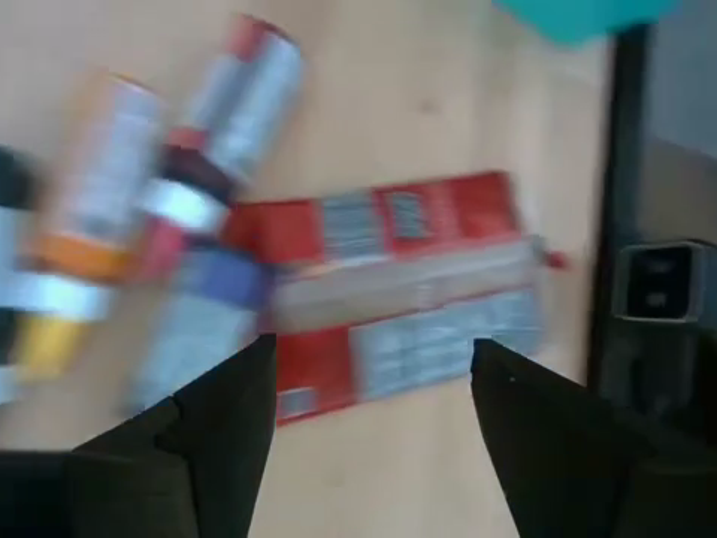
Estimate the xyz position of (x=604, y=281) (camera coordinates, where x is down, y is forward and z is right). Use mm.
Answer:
(8, 306, 150)

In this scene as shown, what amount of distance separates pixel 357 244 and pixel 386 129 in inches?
2.89

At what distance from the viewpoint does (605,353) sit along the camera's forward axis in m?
0.299

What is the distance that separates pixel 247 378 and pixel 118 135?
0.145m

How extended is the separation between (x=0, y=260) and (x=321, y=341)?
5.17 inches

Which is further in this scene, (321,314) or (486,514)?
(486,514)

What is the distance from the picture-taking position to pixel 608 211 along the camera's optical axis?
12.40 inches

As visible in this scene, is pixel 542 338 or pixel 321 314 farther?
pixel 542 338

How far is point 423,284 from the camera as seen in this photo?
0.793ft

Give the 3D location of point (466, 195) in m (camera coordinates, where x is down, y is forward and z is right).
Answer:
(-0.040, 0.269, 0.059)

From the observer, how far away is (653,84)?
1.116ft

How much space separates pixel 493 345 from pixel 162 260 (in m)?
0.145

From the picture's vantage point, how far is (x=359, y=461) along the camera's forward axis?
242 millimetres

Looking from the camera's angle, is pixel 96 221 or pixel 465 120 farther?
pixel 465 120

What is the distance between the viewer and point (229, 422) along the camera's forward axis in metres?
0.069

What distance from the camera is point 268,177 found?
23.6 cm

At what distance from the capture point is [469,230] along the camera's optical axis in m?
0.261

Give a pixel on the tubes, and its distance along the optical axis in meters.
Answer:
(100, 195), 0.178 meters
